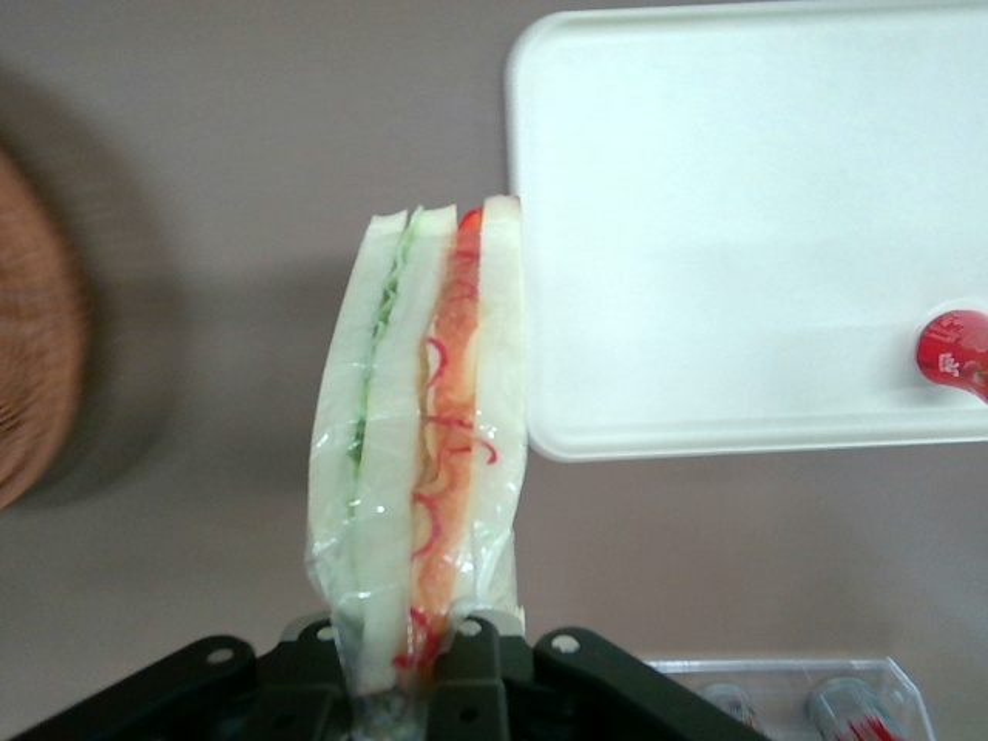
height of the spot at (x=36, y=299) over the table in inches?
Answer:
2.4
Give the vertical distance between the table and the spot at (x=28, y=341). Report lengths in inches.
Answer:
2.2
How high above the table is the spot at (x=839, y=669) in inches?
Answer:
0.0
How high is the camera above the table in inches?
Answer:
15.0
